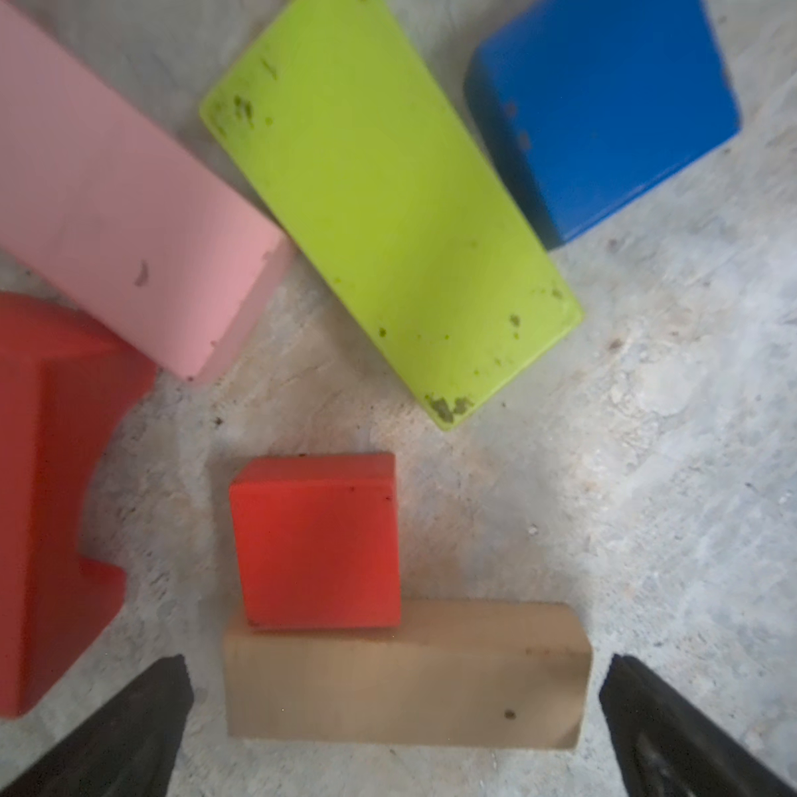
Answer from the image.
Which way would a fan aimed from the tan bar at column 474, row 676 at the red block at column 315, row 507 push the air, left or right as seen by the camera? left
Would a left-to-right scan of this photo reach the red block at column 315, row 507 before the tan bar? yes
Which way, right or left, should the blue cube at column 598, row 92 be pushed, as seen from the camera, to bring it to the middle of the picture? left
